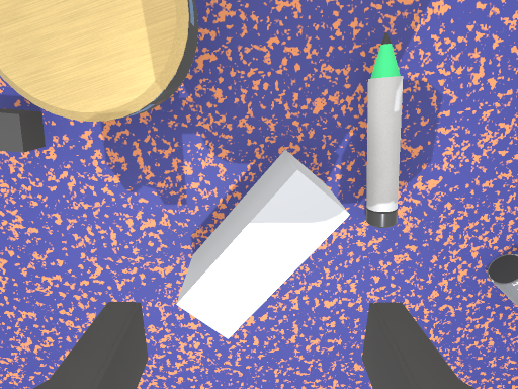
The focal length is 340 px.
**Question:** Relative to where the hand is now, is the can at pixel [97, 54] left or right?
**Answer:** My answer: left.

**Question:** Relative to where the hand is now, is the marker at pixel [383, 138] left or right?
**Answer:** My answer: right.

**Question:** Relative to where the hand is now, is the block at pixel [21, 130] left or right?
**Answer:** My answer: left.

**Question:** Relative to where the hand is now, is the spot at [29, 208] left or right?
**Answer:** My answer: left.

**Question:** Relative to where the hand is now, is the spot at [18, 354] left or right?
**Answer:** My answer: left.

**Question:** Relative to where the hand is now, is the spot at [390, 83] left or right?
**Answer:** My answer: right.

